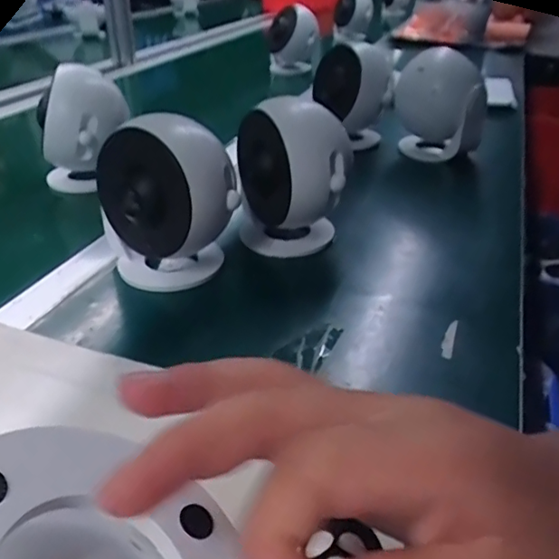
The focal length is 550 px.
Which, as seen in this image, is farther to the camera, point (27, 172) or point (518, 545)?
point (27, 172)

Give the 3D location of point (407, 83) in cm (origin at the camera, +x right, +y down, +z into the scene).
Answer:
(15.6, -23.9, 67.7)

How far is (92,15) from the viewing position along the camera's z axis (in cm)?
140.5

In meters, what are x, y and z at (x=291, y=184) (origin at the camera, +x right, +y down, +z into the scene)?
(0.010, -0.078, 0.458)

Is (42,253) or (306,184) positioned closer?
(306,184)

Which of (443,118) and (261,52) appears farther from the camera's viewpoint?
(261,52)

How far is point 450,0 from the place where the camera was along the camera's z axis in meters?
1.511

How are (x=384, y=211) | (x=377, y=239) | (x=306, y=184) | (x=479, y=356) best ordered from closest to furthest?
(x=479, y=356) < (x=306, y=184) < (x=377, y=239) < (x=384, y=211)

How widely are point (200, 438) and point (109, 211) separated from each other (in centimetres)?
36.3

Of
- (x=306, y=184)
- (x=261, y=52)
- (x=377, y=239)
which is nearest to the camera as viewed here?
(x=306, y=184)

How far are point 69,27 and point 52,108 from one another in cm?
104.1

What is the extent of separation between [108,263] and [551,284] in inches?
44.93

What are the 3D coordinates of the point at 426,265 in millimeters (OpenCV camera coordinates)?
(133, -13, 501)

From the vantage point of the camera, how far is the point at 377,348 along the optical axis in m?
0.399

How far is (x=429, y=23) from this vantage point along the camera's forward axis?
1.554 metres

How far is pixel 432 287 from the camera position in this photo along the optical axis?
456 millimetres

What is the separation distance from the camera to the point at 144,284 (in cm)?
47.0

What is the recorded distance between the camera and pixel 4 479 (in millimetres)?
137

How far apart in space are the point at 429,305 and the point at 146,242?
0.232 m

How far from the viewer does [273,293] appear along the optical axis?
19.35 inches

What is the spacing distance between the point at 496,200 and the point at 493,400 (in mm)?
397

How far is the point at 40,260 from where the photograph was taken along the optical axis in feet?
2.155

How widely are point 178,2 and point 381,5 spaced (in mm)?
695
